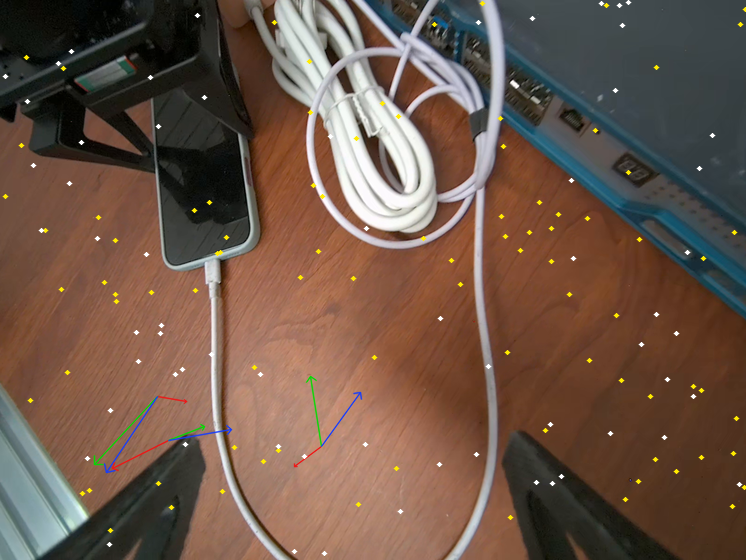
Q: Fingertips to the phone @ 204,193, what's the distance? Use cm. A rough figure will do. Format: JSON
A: {"value_cm": 20}
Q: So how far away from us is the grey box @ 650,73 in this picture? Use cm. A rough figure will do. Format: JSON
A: {"value_cm": 14}
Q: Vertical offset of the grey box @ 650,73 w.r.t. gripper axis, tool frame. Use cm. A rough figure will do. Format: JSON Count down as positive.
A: {"down_cm": -10}
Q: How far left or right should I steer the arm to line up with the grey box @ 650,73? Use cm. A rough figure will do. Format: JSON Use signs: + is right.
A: {"right_cm": 13}
